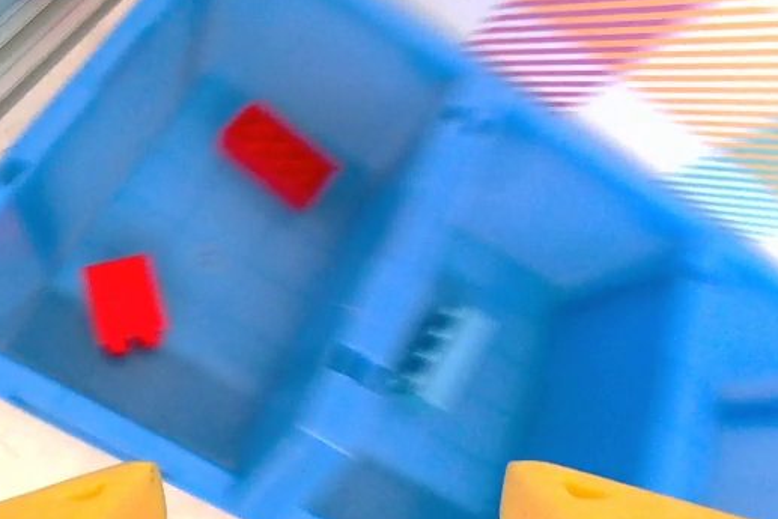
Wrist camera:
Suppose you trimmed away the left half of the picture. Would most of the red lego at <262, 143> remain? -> no
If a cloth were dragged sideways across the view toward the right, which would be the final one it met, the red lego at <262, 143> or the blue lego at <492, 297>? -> the blue lego
